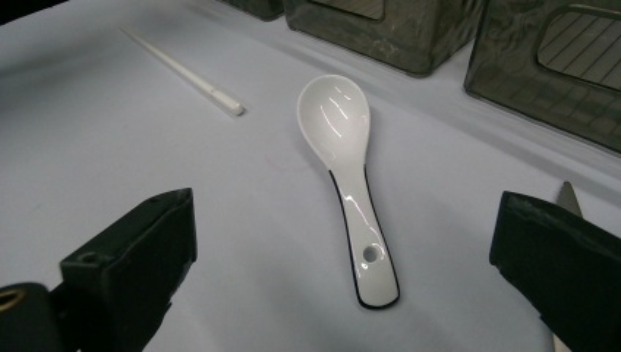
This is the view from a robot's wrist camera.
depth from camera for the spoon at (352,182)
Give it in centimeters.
16.8 cm
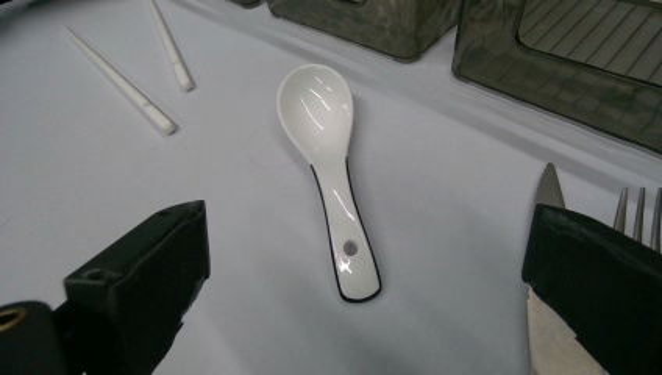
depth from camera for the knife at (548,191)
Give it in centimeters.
14.8 cm
